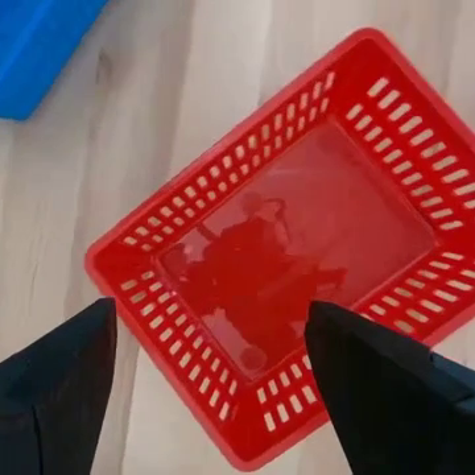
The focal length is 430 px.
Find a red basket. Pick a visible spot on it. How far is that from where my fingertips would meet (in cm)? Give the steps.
Where the fingertips would meet: pixel (219, 315), depth ~ 10.9 cm
Red basket: pixel (351, 205), depth ~ 22.3 cm
Ahead = object depth - fingertip depth = 22.3 - 10.9 = 11.4 cm
Right of the fingertips ~ 8.0 cm
Down from the fingertips ~ -3.8 cm
Total distance = sqrt(ahead**2 + right**2 + down**2) = sqrt(11.4**2 + 8.0**2 + (-3.8)**2) = 14.4 cm
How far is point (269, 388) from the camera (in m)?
0.214
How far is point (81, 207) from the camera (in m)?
0.244
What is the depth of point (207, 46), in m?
0.236
